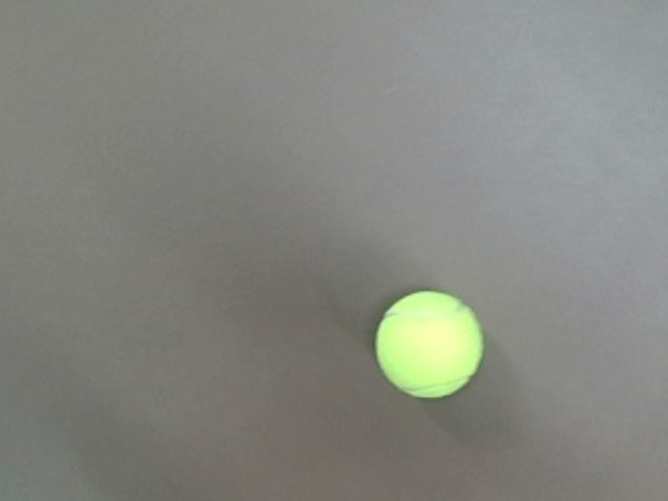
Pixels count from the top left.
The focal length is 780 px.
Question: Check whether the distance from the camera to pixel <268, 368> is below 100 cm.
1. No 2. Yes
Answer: 2

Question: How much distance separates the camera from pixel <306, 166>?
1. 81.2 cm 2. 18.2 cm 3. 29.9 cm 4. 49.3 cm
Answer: 4

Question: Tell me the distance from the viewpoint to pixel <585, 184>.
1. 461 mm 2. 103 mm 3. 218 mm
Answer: 1

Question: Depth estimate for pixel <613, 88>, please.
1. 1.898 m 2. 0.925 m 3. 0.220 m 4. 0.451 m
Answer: 4

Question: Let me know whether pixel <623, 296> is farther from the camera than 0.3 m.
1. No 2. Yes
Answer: 2

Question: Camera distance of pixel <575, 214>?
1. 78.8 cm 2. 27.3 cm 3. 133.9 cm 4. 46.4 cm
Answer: 4

